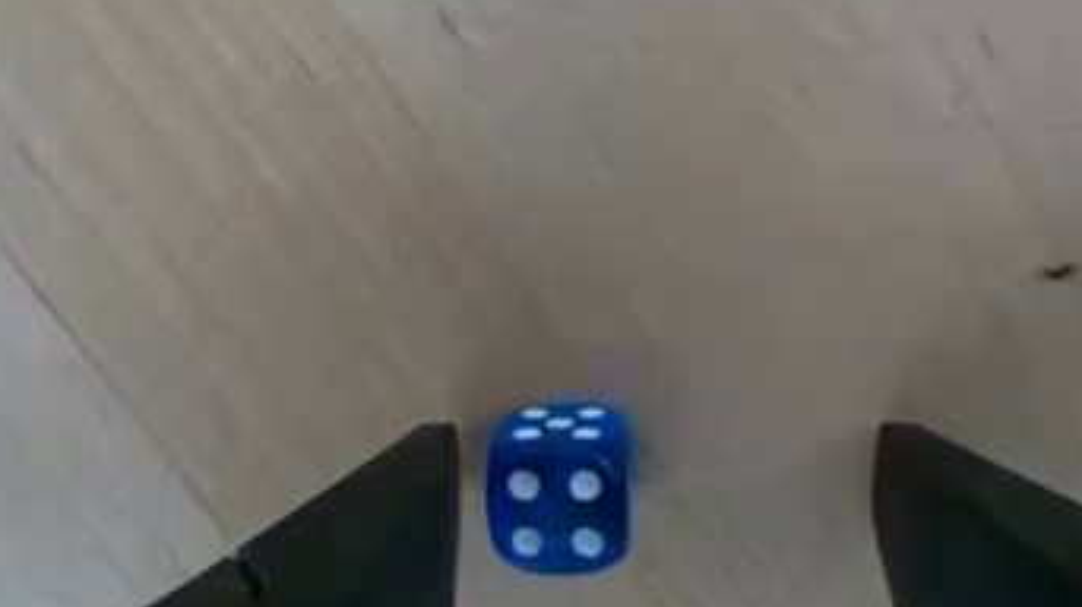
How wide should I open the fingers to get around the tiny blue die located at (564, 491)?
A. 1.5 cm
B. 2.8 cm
A.
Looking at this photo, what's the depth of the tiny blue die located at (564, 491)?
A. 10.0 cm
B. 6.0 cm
A.
